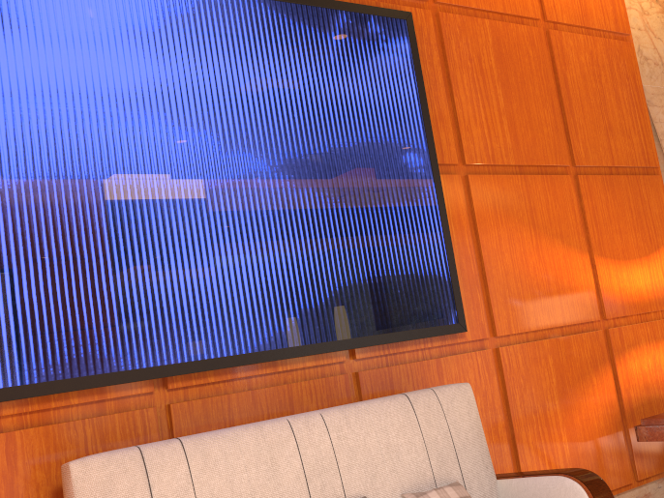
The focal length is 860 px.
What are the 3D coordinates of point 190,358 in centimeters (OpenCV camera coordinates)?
(-48, 37, 291)

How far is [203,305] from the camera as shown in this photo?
9.77ft

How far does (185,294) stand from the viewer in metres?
2.94

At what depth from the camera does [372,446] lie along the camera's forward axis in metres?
2.98

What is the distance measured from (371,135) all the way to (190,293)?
1092mm

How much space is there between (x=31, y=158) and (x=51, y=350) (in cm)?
61

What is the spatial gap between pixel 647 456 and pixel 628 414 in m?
0.24

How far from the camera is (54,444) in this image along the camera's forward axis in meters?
2.65

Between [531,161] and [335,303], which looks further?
[531,161]

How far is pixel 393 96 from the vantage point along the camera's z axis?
12.1 ft

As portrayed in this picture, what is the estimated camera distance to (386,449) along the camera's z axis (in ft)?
9.86

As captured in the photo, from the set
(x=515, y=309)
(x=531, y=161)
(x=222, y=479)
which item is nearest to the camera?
(x=222, y=479)

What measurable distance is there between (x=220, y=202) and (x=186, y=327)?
0.47m

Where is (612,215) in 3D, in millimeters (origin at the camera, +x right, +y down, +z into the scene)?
(1480, -179, 4510)

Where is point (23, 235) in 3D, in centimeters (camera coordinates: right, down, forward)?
(-95, -4, 266)

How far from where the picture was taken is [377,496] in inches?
115

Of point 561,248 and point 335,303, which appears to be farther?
point 561,248

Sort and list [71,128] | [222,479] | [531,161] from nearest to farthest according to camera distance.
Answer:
[222,479], [71,128], [531,161]

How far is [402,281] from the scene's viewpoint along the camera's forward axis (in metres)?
3.51

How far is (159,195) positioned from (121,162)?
0.17m

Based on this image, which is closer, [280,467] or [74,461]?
[74,461]

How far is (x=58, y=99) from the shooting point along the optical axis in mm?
2812

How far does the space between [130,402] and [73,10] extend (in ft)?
4.38
